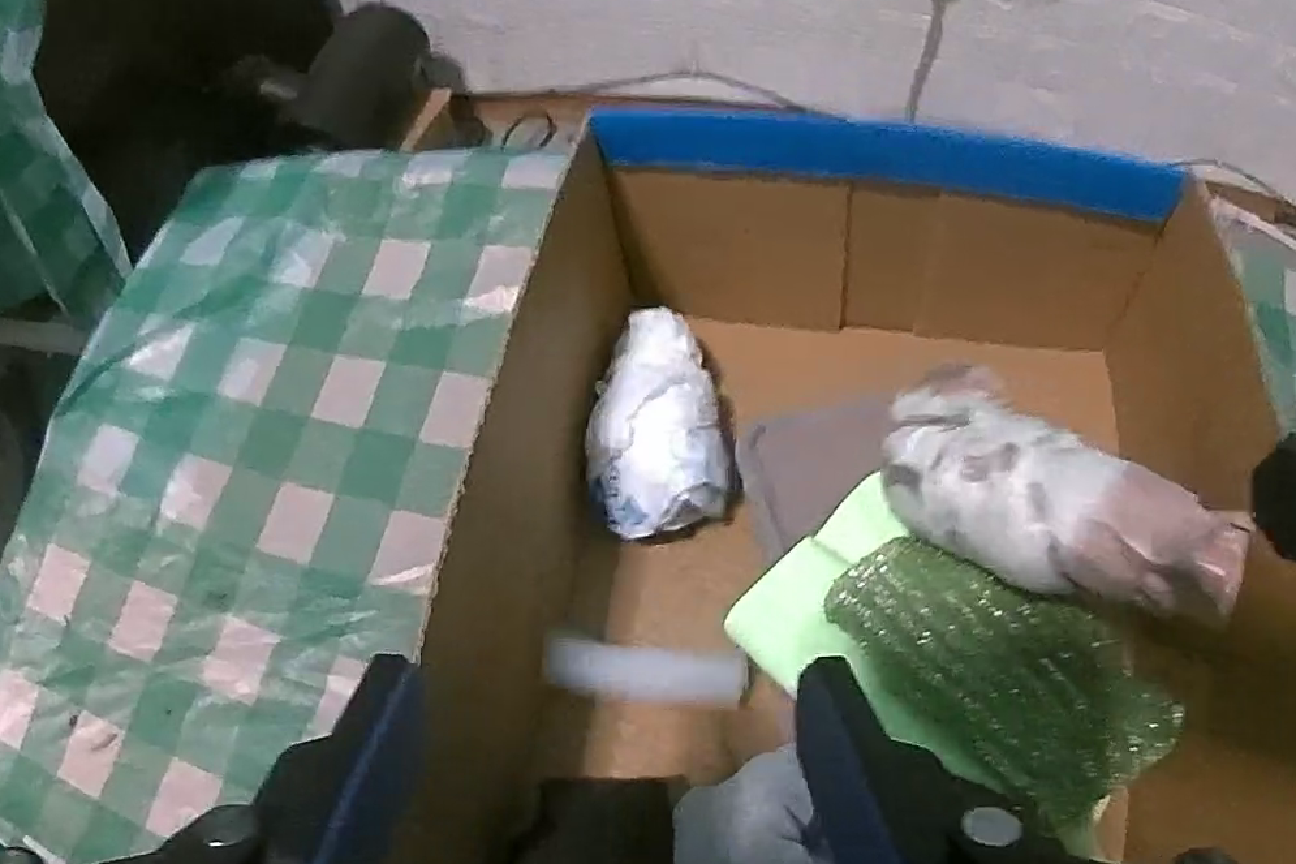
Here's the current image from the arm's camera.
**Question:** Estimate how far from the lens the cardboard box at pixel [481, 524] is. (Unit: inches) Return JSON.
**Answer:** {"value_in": 8.2}

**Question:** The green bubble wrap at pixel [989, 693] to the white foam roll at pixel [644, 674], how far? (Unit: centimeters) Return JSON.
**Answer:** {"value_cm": 12.3}

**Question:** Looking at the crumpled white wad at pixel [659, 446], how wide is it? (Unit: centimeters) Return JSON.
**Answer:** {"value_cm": 5.0}

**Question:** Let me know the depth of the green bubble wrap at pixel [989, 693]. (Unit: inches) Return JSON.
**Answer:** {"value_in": 7.7}

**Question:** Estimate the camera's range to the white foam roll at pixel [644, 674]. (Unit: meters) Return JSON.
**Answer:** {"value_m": 0.276}

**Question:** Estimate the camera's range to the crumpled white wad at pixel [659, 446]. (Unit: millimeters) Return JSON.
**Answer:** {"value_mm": 272}

